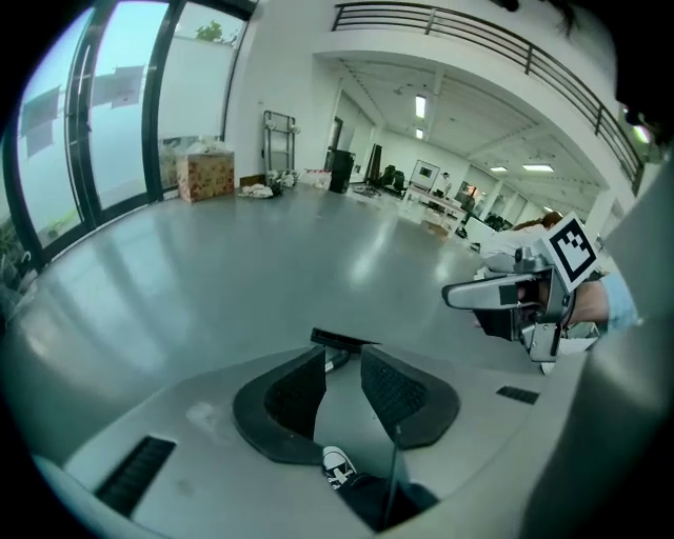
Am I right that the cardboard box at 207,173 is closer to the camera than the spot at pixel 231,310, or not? Nope
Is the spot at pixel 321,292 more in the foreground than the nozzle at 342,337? Nope
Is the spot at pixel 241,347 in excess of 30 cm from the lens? Yep
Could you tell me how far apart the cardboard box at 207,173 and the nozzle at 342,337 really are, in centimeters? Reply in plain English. The distance from the cardboard box at 207,173 to the nozzle at 342,337 is 203.3 cm.
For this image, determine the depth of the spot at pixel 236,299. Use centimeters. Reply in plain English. The camera is separated from the spot at pixel 236,299 by 60.6 cm.
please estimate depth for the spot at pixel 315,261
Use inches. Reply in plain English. The camera sees the spot at pixel 315,261 at a depth of 36.9 in.
